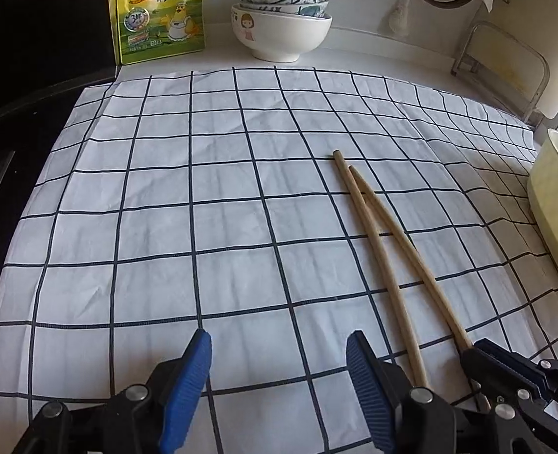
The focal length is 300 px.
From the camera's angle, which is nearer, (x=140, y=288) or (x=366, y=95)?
(x=140, y=288)

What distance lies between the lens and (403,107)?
334 mm

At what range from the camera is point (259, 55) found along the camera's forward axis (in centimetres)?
37.4

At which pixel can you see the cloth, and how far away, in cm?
(181, 225), 17.8 cm

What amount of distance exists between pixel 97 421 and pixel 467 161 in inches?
14.34

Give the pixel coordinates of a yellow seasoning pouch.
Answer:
[157,9]

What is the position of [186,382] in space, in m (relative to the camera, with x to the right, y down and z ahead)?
(-0.030, 0.049, 0.084)

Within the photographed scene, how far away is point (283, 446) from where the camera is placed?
0.350 feet

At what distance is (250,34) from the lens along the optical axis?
32.7cm

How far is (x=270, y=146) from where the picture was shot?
23.9 cm

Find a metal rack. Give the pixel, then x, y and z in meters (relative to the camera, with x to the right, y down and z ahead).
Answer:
[499, 64], at (0.450, -0.355, 0.428)

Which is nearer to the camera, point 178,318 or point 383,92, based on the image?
point 178,318

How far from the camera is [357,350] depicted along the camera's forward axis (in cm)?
10.4

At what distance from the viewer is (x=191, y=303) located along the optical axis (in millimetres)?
147

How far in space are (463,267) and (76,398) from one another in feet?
0.82

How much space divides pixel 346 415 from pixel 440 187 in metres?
0.21

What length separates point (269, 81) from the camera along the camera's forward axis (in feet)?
1.01

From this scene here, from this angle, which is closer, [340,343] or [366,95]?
[340,343]

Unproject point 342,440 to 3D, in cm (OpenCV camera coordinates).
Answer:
(3.0, 9.8, 11.1)

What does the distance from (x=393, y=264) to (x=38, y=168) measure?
303 millimetres
